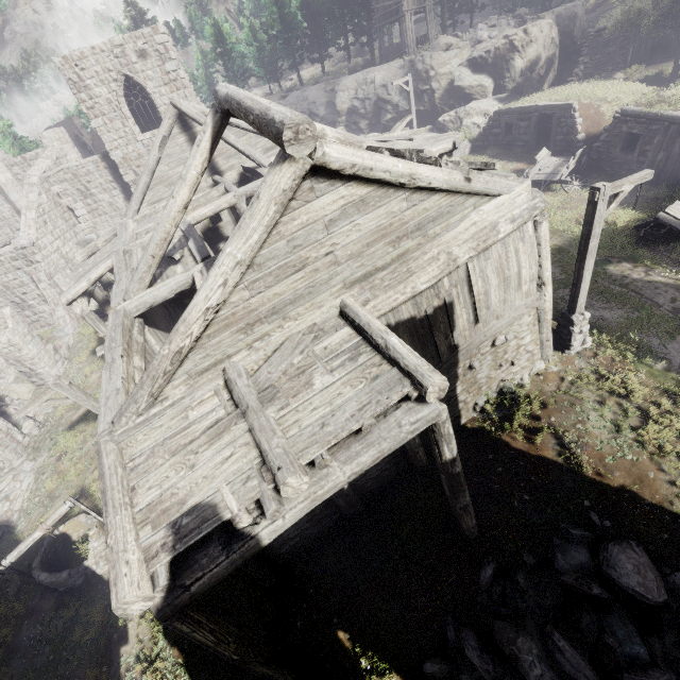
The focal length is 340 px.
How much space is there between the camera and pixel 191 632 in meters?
4.62

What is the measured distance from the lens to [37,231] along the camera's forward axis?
66.4 feet

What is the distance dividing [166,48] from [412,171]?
21.9 m

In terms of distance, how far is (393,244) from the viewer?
19.9 ft

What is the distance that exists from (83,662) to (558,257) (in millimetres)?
20093

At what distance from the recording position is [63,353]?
63.9 ft

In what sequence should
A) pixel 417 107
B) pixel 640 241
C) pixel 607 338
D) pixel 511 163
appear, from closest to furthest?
pixel 607 338 < pixel 640 241 < pixel 511 163 < pixel 417 107

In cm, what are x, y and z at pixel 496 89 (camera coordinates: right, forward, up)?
(1146, 2486, 1829)

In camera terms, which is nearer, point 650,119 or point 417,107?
point 650,119

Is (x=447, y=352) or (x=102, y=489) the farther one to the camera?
(x=447, y=352)

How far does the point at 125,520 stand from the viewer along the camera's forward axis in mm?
4449

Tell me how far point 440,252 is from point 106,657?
13406 millimetres

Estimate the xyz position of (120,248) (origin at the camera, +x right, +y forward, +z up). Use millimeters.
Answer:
(-7809, 12102, 3271)

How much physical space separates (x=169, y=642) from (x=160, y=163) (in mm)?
17334

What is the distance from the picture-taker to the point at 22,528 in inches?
512

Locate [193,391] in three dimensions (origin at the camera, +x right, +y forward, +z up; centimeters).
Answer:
(-236, 550, -83)

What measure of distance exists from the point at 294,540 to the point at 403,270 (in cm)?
704

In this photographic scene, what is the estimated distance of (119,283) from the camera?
9969 millimetres

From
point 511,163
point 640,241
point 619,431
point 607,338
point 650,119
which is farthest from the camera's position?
point 511,163

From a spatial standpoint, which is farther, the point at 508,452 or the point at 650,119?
the point at 650,119

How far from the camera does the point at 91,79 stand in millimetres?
18875

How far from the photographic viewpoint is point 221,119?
24.9ft

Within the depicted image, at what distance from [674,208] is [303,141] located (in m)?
15.8
